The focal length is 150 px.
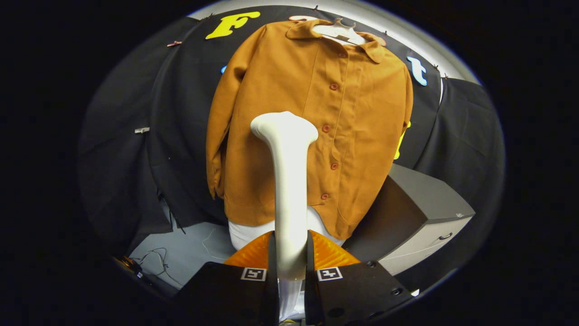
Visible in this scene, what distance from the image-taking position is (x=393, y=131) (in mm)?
264

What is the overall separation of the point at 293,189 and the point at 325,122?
0.642 feet

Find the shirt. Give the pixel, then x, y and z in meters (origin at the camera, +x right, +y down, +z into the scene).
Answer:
(312, 117), at (0.037, -0.112, 0.266)

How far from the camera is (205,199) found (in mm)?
919

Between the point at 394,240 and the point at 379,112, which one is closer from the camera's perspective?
the point at 394,240

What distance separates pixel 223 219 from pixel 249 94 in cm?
114.6

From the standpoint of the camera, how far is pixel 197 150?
2.209 ft

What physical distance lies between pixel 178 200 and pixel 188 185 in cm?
25.2

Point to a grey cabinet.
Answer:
(420, 213)

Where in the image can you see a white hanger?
[340, 31]

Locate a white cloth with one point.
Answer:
[239, 235]

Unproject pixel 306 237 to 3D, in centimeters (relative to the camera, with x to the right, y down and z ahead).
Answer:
(1.2, 6.8, 11.7)

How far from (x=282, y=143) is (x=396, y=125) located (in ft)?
0.927

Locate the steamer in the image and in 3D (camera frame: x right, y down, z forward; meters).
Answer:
(289, 181), at (-0.003, 0.012, 0.129)

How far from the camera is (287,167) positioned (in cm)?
13.3

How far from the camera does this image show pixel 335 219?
33.6 cm

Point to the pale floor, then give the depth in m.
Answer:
(190,249), 0.901 m

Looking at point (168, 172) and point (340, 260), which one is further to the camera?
point (168, 172)

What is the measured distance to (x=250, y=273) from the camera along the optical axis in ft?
0.200

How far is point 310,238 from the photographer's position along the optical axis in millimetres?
116

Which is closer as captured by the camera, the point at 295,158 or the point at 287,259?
the point at 287,259

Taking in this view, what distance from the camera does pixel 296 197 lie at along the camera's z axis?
12.6cm

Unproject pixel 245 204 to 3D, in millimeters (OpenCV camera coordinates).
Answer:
(-107, 91, 311)
